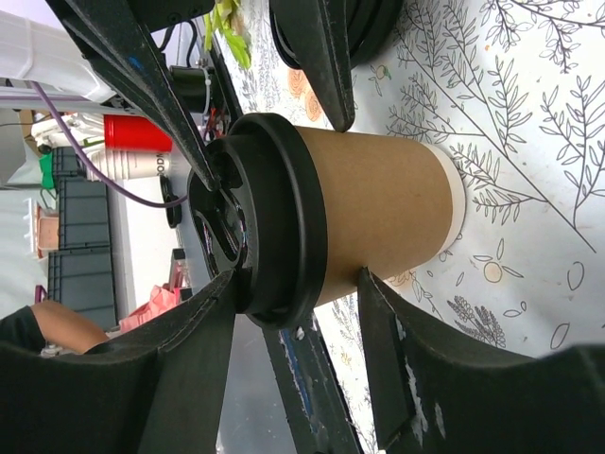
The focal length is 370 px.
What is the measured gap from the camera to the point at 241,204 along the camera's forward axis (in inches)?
5.55

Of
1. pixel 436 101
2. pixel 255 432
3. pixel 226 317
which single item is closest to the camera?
pixel 226 317

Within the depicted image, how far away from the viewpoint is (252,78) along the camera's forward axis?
0.405m

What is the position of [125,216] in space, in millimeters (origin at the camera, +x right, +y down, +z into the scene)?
(-1218, -103, 2535)

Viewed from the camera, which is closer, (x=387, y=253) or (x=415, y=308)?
(x=415, y=308)

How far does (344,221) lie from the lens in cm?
13.4

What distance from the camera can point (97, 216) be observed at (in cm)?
247.3

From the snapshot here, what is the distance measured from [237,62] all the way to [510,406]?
47.1 centimetres

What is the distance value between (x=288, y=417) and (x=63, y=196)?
8.710 feet

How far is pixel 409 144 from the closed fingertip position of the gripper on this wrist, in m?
0.082

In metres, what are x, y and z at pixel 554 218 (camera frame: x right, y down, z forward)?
(0.096, -0.005, 0.140)

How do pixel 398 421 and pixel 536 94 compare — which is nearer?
pixel 398 421

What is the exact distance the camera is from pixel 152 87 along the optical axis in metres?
0.120

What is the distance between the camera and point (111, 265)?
2.332 meters

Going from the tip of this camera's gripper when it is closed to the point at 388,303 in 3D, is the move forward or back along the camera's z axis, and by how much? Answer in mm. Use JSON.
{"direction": "back", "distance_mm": 42}

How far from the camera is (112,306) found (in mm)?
2207

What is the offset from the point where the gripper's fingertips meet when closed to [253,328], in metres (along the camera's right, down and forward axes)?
(-0.060, 0.102, 0.312)

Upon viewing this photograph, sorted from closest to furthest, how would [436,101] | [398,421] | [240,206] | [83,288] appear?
[398,421] < [240,206] < [436,101] < [83,288]

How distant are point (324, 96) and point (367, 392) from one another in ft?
0.654

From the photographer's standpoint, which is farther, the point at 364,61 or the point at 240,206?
the point at 364,61

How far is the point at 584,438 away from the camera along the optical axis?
0.034 metres

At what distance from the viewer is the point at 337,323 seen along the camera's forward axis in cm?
28.4

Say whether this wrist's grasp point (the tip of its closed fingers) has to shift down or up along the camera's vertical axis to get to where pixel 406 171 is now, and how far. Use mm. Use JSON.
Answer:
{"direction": "up", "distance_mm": 44}

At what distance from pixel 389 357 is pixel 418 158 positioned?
10.0 centimetres

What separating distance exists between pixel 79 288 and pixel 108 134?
1663 millimetres

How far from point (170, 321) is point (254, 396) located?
43.5 centimetres

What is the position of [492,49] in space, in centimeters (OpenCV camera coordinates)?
(8.1, -7.8, 15.7)
